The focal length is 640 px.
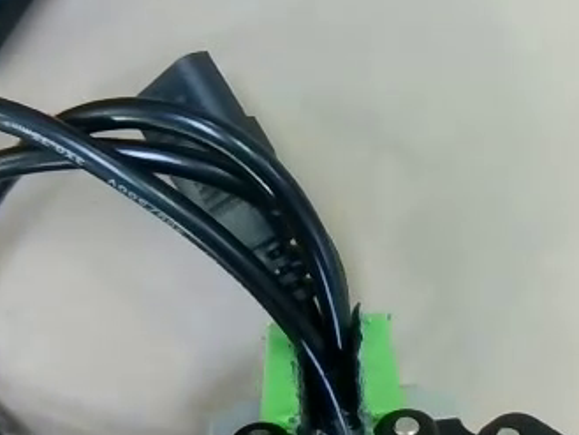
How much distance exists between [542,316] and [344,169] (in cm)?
8.1

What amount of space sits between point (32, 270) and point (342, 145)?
4.07 inches

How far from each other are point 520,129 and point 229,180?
87 mm

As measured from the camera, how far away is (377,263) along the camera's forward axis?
0.186m

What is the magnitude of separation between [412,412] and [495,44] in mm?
106

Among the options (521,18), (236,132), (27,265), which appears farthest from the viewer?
(27,265)

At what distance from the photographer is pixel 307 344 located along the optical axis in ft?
0.449

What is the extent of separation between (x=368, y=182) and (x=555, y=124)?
0.057 metres

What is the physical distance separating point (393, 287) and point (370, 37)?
0.074 metres

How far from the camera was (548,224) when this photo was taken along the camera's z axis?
182 millimetres

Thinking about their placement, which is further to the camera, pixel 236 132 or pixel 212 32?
pixel 212 32

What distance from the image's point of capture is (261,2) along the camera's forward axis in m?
0.163

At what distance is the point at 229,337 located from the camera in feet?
0.640

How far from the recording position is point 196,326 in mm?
195

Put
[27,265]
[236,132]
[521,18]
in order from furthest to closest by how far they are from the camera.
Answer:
[27,265], [521,18], [236,132]

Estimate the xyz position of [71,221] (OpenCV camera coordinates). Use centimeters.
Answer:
(-6.6, 0.1, 18.4)

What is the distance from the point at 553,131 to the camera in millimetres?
172

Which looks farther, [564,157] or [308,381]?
[564,157]

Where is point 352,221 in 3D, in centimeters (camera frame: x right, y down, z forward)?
(1.8, 0.1, 18.2)

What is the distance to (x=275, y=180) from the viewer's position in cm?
13.7

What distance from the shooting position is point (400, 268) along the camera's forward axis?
0.187 meters

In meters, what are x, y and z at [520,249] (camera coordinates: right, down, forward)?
(0.069, 0.010, 0.184)

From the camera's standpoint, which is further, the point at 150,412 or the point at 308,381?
the point at 150,412
